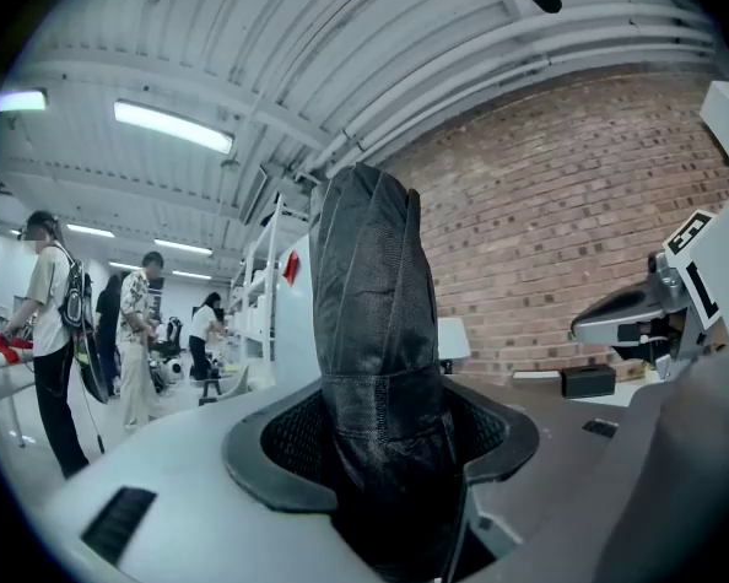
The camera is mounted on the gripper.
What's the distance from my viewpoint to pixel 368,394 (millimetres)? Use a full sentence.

Looking through the camera, pixel 368,394 is about 70 mm away.

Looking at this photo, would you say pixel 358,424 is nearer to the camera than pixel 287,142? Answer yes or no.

Yes.

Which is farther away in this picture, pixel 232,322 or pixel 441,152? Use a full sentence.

Between pixel 232,322 and pixel 441,152, the more distant from the lens is pixel 232,322.

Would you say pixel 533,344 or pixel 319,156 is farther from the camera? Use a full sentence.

Of the two, pixel 533,344 and pixel 319,156, the farther is pixel 319,156.

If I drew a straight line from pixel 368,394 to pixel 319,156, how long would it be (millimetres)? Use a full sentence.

The straight-line distance between pixel 368,394 and pixel 319,156 is 1838 mm.

